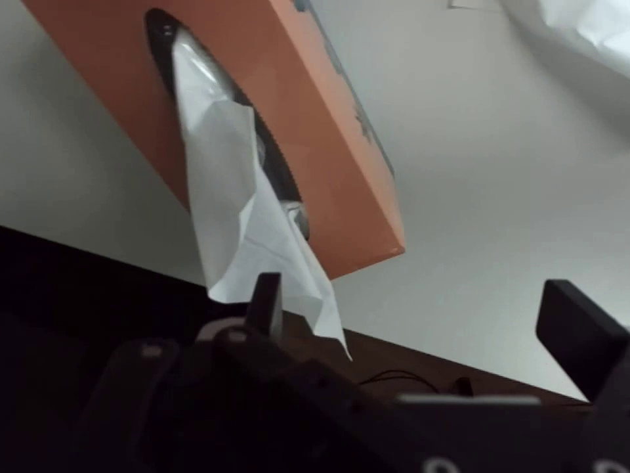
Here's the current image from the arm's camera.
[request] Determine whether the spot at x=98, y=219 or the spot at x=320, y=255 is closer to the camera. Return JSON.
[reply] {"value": "spot at x=320, y=255"}
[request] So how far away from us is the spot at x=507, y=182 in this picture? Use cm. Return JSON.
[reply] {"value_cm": 42}
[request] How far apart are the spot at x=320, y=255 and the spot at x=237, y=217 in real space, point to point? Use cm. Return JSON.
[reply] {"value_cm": 12}
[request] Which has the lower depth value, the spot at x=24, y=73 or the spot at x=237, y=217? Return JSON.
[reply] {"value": "spot at x=237, y=217"}
